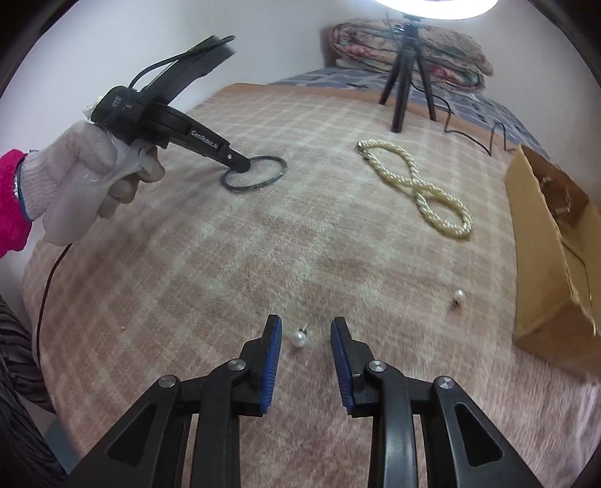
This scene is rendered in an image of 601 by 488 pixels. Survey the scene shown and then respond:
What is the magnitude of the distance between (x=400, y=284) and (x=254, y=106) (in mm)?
432

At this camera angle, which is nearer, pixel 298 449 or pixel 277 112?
pixel 298 449

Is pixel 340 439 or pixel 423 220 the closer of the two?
pixel 340 439

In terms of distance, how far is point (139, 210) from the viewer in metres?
0.215

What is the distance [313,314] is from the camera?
13.6cm

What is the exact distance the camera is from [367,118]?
12.38 inches

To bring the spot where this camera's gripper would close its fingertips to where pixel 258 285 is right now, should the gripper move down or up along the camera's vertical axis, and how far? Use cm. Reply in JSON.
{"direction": "up", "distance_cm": 2.0}

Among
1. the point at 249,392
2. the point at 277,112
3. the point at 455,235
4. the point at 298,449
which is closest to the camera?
the point at 249,392

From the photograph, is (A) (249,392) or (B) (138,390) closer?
(A) (249,392)

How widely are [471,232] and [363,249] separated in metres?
0.108

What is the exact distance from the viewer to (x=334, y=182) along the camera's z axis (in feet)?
0.682

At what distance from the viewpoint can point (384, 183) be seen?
0.672 ft

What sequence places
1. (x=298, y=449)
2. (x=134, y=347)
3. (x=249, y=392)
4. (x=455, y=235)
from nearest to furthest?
(x=249, y=392) < (x=298, y=449) < (x=134, y=347) < (x=455, y=235)

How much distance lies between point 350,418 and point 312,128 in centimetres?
33.1

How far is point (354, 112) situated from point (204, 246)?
334 mm

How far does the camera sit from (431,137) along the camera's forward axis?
276 mm

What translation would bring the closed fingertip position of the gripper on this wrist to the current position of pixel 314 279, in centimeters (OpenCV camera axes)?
(0.7, -2.4, 2.1)

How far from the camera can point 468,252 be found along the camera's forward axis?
152mm

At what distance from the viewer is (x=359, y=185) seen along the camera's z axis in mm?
204

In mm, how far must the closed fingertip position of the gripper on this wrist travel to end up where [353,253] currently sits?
62

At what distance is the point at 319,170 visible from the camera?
0.222 metres

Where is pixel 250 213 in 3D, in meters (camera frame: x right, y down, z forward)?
(-0.045, -0.041, 0.192)

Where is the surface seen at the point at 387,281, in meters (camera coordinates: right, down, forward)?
(0.055, 0.014, 0.144)

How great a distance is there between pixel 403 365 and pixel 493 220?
176 mm

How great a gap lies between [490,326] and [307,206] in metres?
0.172

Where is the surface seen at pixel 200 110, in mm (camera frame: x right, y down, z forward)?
(-240, -354, 421)

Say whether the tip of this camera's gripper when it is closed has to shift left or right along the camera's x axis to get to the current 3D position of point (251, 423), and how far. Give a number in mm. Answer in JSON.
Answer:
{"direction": "left", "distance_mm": 29}
